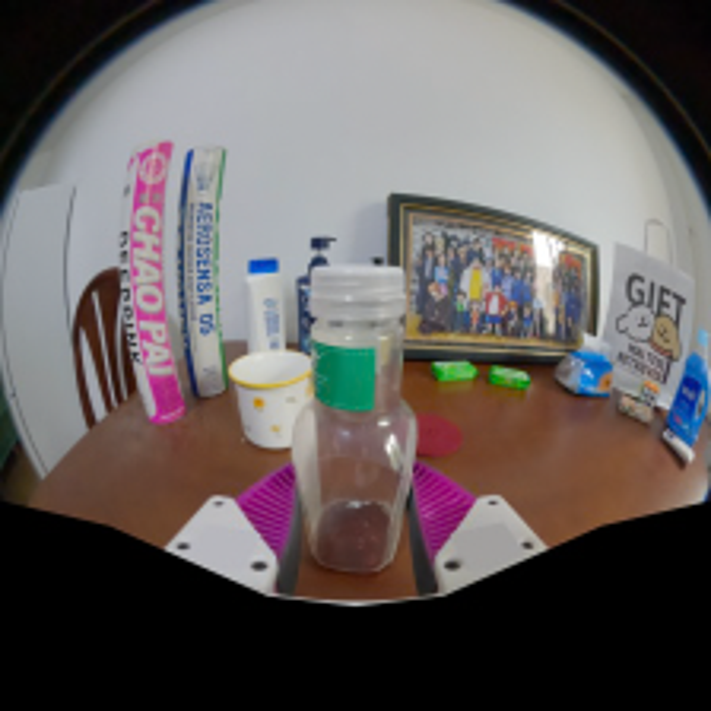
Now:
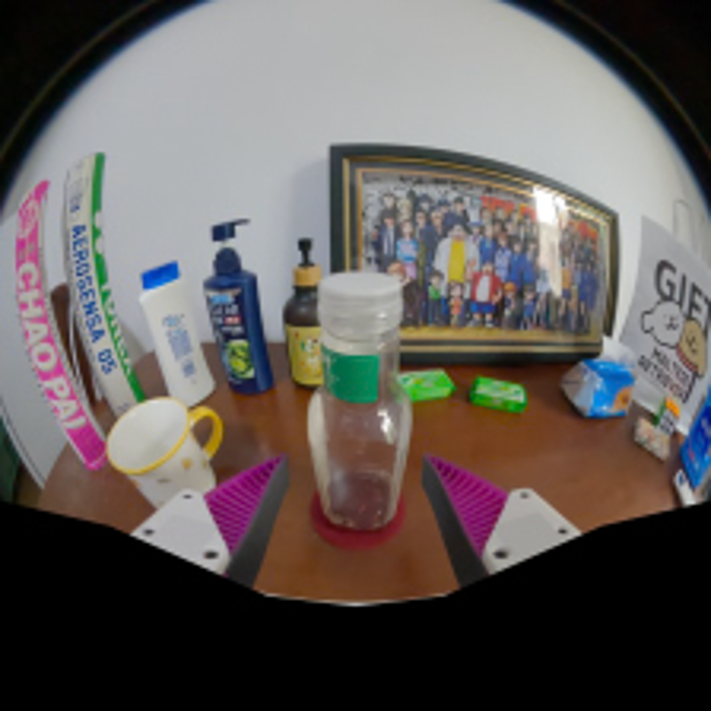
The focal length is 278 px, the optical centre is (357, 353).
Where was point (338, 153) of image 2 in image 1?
[396, 200]
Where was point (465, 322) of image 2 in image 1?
[480, 330]
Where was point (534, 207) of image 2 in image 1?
[531, 246]
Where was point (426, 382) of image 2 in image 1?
[457, 367]
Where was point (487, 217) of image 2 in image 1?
[496, 253]
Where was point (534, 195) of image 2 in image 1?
[532, 236]
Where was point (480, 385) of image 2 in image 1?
[496, 370]
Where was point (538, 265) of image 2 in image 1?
[533, 288]
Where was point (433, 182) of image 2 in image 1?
[459, 226]
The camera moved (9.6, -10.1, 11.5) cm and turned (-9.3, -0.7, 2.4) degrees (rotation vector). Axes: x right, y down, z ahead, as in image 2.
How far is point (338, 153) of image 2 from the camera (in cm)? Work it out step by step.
Same point in image 1: (396, 200)
Lens distortion: too large to triangulate
Estimated depth ≈ 31.5 cm
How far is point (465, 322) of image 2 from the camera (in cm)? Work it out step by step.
Same point in image 1: (480, 330)
Lens distortion: too large to triangulate
Estimated depth ≈ 41.9 cm
